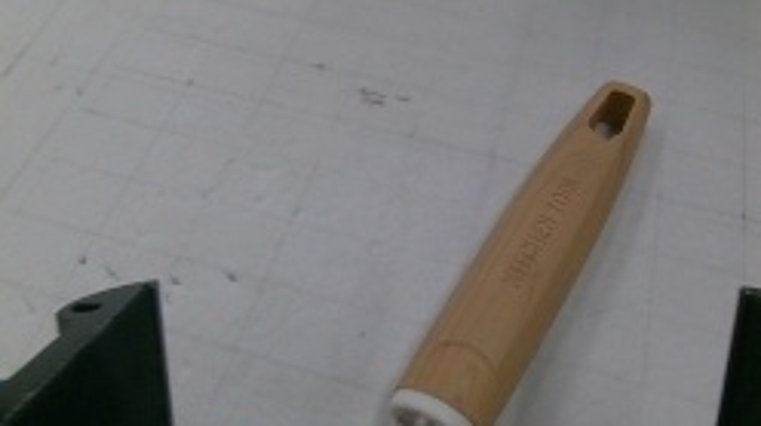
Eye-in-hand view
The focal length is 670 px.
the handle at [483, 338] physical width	2 centimetres
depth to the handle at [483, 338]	14 centimetres
